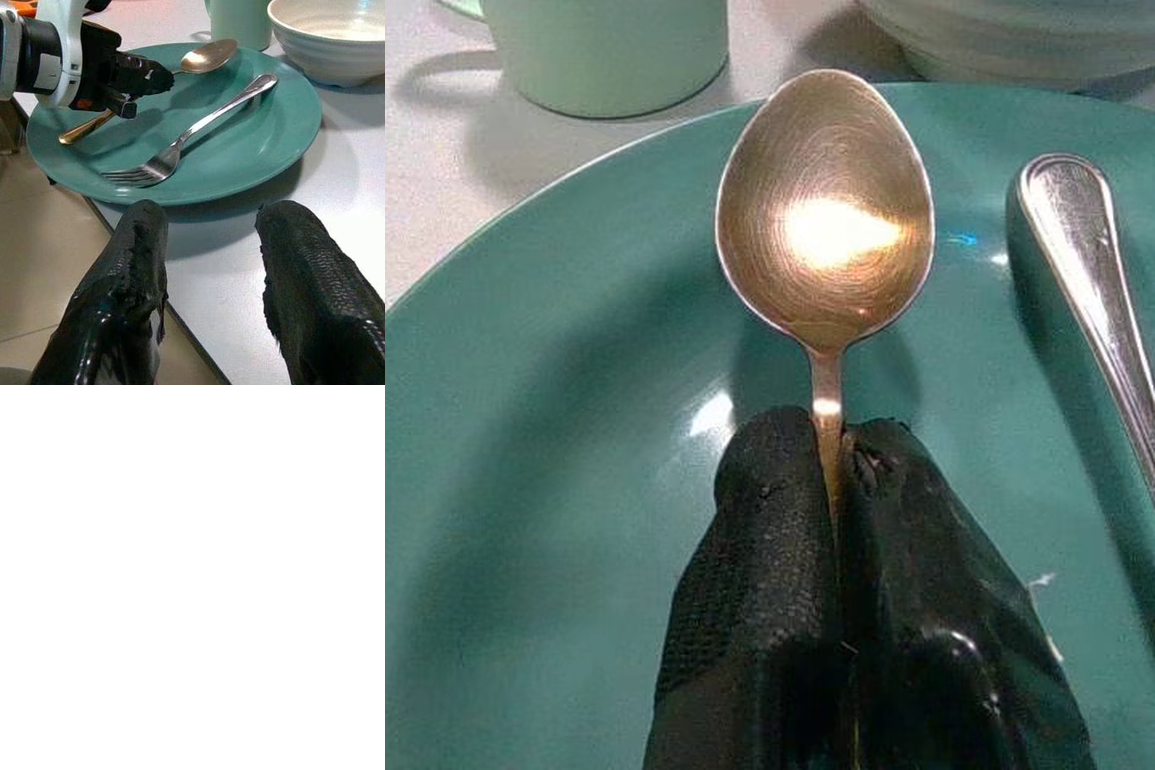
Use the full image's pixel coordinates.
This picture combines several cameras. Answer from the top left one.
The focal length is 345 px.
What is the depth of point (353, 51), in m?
0.272
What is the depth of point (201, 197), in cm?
19.9
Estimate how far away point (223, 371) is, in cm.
16.1
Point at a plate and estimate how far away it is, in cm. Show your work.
Location: (258, 138)
Edges: (46, 174), (318, 98)
Apparent size = √((318 − 46)² + (174 − 98)²) = 282 px
True size ≈ 20.6 cm
Depth = focal length × true size / apparent size = 345 × 20.6 / 282 = 25.2 cm
